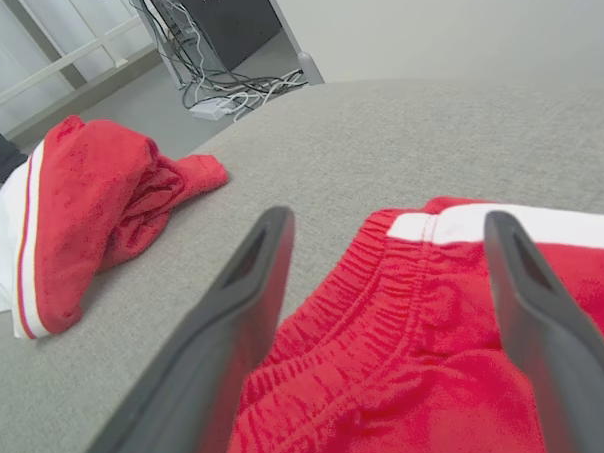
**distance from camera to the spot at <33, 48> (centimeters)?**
~256.0 cm

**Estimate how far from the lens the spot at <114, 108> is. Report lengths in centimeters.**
~243.8 cm

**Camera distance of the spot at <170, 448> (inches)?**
~2.6 in

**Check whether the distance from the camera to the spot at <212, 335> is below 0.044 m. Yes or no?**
no

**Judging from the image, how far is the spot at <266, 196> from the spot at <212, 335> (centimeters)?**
~26.3 cm

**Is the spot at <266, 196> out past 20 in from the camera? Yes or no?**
no

